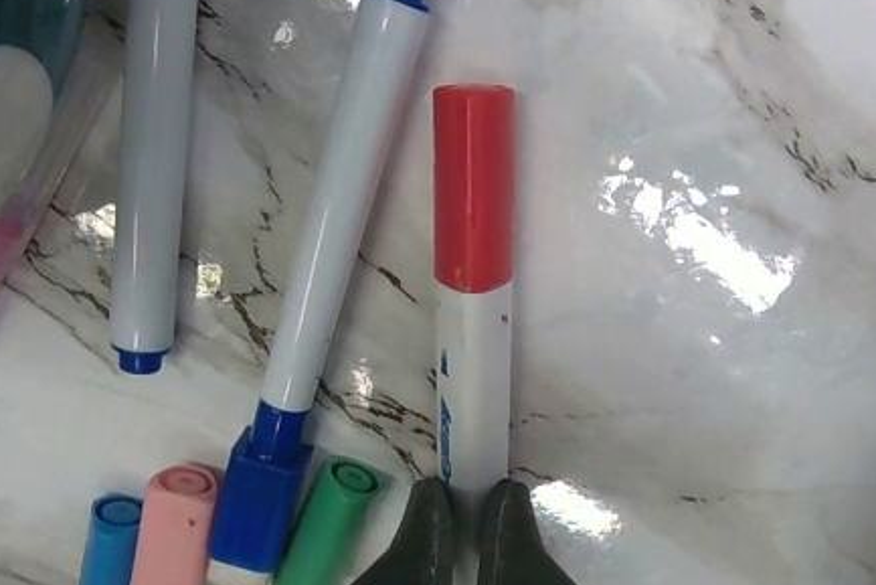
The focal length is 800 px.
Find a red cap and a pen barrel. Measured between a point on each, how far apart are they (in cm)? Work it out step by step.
Red cap: at (472, 112), depth: about 11.4 cm
Pen barrel: at (387, 27), depth: about 11.4 cm
Difference across the image: about 1.7 cm
Depth difference = 11.4 - 11.4 = 0.0 cm
Total distance = sqrt(difference across the image^2 + depth difference^2) = sqrt(1.7^2 + 0.0^2) = 1.7 cm
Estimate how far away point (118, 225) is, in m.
0.126
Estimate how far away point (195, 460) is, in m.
0.149
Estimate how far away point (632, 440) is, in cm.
14.9
